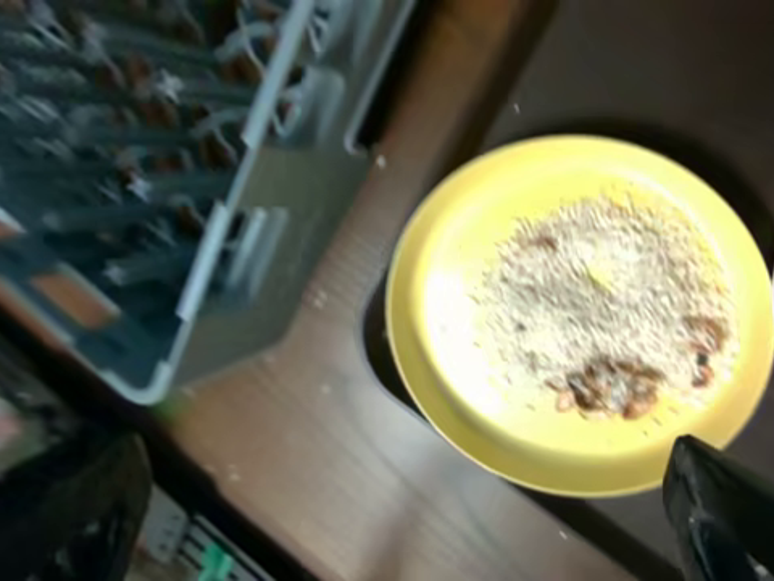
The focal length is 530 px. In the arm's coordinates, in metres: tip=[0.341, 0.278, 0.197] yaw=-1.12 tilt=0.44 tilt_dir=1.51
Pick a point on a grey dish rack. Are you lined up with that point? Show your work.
Grey dish rack: pixel (126, 154)
Spot straight below the gripper: (546, 281)
Offset right in the picture ≈ -0.296 m
Offset up in the picture ≈ 0.068 m
Picture right, in the arm's axes = (cos(yaw), sin(yaw)) = (cos(-1.12), sin(-1.12)) = (0.436, -0.900)
Picture up, in the arm's axes = (-sin(yaw), cos(yaw)) = (0.900, 0.436)
Move = offset right × picture right + offset up × picture up = -0.296 × (0.436, -0.900) + 0.068 × (0.900, 0.436) = (-0.068, 0.296) m
Goal = tip + move = (0.341, 0.278) + (-0.068, 0.296) = (0.273, 0.574) m
Distance to move = √((-0.068)² + 0.296²) = 0.304 m
Lined up (within 0.02 m)? 0.304 ≥ 0.02, so no
